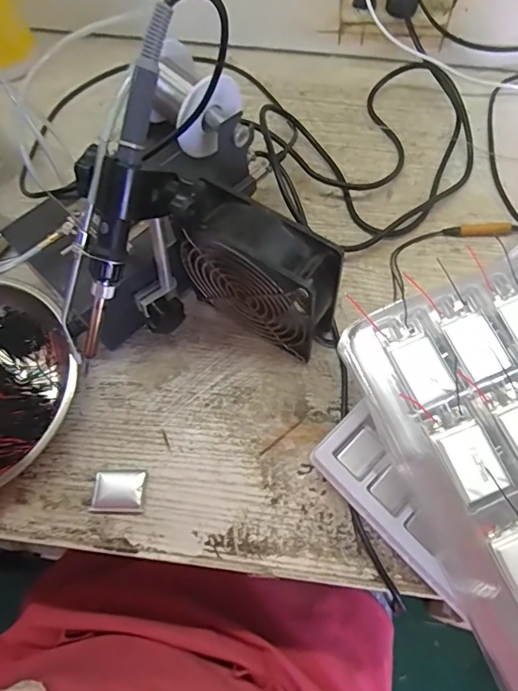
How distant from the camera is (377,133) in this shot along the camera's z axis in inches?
20.10

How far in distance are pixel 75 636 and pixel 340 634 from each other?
9.28 inches

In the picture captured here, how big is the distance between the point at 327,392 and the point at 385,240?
16.2 centimetres

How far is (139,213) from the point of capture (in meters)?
0.293

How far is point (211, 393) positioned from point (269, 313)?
87 mm

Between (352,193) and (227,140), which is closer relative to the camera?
(227,140)

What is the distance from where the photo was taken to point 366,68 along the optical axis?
55.4 cm

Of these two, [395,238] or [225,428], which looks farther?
[395,238]

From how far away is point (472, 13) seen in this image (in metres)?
0.496

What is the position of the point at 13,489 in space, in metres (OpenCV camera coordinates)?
(-0.186, 0.109, 0.383)

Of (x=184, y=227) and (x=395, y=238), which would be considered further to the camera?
(x=395, y=238)

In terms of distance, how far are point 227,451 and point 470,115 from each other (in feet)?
1.399

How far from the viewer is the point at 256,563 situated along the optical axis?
35.2 centimetres

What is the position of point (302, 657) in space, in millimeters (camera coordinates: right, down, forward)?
(40, 280, 436)

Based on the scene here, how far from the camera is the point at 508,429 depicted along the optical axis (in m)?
0.270

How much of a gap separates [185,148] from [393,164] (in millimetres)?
224

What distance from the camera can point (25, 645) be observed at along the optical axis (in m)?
0.423

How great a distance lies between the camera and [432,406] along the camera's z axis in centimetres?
27.7

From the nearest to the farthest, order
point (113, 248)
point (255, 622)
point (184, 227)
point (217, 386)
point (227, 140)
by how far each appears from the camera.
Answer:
point (113, 248)
point (184, 227)
point (227, 140)
point (217, 386)
point (255, 622)

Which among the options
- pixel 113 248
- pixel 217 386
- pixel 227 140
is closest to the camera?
pixel 113 248

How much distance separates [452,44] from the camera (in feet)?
1.742

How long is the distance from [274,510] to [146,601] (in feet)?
0.627

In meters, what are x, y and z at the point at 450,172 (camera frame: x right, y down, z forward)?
(0.195, -0.176, 0.480)
